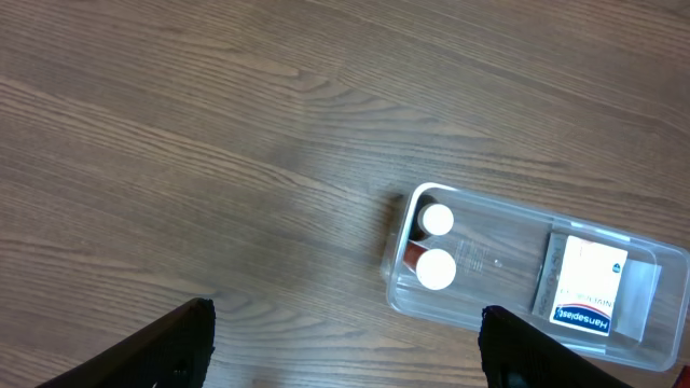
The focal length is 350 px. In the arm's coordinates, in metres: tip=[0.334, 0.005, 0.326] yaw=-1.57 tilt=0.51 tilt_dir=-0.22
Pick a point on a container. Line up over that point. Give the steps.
Container: at (494, 243)
Going straight down, the gripper lands at: (312, 233)
Gap right in the picture ≈ 0.233 m
Gap up in the picture ≈ -0.011 m
Picture right, in the arm's axes = (cos(yaw), sin(yaw)) = (cos(-1.57), sin(-1.57)) = (0.001, -1.000)
Picture up, in the arm's axes = (-sin(yaw), cos(yaw)) = (1.000, 0.001)
Move = gap right * picture right + gap up * picture up = 0.233 * (0.001, -1.000) + (-0.011) * (1.000, 0.001) = (-0.011, -0.233) m
New position = tip + move = (0.334, 0.005) + (-0.011, -0.233) = (0.323, -0.228) m
Length of the move = sqrt((-0.011)^2 + (-0.233)^2) = 0.233 m
Lined up already (within 0.02 m)? 0.233 >= 0.02, so no
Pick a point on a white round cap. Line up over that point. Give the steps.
White round cap: at (435, 269)
Going straight down, the gripper lands at: (312, 233)
Gap right in the picture ≈ 0.100 m
Gap up in the picture ≈ -0.021 m
Picture right, in the arm's axes = (cos(yaw), sin(yaw)) = (cos(-1.57), sin(-1.57)) = (0.001, -1.000)
Picture up, in the arm's axes = (-sin(yaw), cos(yaw)) = (1.000, 0.001)
Move = gap right * picture right + gap up * picture up = 0.100 * (0.001, -1.000) + (-0.021) * (1.000, 0.001) = (-0.021, -0.100) m
New position = tip + move = (0.334, 0.005) + (-0.021, -0.100) = (0.313, -0.095) m
Length of the move = sqrt((-0.021)^2 + (-0.100)^2) = 0.102 m
Lined up already (within 0.02 m)? 0.102 >= 0.02, so no
